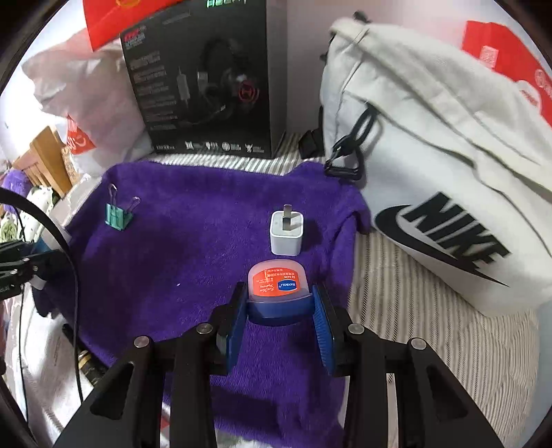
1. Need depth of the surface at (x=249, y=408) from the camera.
Depth: 11.2 cm.
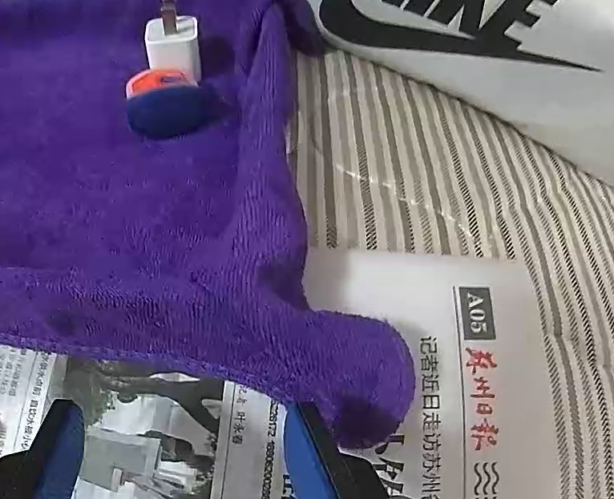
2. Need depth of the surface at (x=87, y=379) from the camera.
Depth: 14.8 cm.
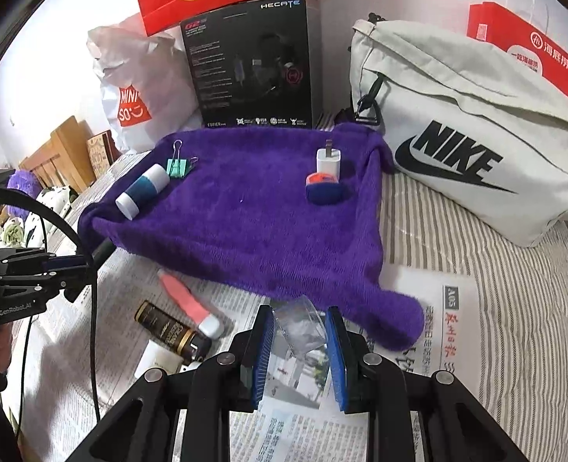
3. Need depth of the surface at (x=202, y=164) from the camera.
Depth: 33.0 cm.
